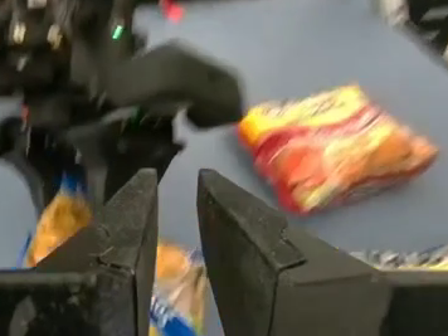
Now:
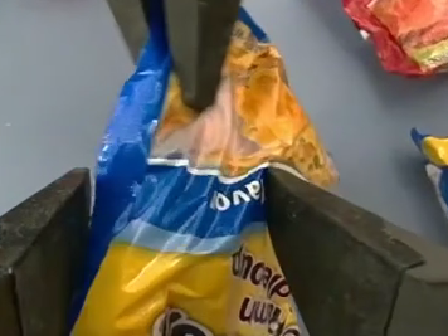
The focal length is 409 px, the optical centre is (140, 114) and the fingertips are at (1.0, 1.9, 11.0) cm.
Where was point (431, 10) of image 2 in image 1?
[307, 167]
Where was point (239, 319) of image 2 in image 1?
out of view
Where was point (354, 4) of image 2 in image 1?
[260, 160]
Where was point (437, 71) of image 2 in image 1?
[312, 210]
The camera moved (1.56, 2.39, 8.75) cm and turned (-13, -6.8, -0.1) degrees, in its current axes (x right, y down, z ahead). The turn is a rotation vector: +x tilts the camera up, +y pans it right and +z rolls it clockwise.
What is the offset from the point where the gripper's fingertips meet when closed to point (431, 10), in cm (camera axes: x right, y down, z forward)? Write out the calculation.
Match in image 1: (307, 167)
Lens distortion: small
With the camera's turn undone = (307, 167) rotated by (13, 6.8, 0.1) degrees = (366, 74)
Shift in x = 366 - 431 = -65 px
Pixels from centre = 366 - 140 = 226 px
Depth = (focal length · move right - pixels from centre · move ahead) / shift = (409 · 1.56 - 226 · 8.75) / (-65) = (638.04 - 1977.5) / (-65) = -1339.46 / (-65) = 20.6 cm
Right of the camera ≈ 14.8 cm
Down from the camera ≈ -5.3 cm
Offset = (right, down, depth) - fingertips = (14.8, -5.3, 20.6) - (1.0, 1.9, 11.0) = (13.8, -7.2, 9.6) cm
Is that point where the fingertips would close? no
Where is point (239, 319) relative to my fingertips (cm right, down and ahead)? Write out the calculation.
Match in image 1: out of view, so can't triangulate
Depth by eye ≈ 9.6 cm
Right of the camera = (x - centre x) · depth / focal length = (239 - 140) · 9.6 / 409 = 2.3 cm
Down from the camera = (y - centre y) · depth / focal length = (319 - 114) · 9.6 / 409 = 4.8 cm
Offset = (right, down, depth) - fingertips = (2.3, 4.8, 9.6) - (1.0, 1.9, 11.0) = (1.3, 2.9, -1.4) cm
Is that point where the fingertips would close? no
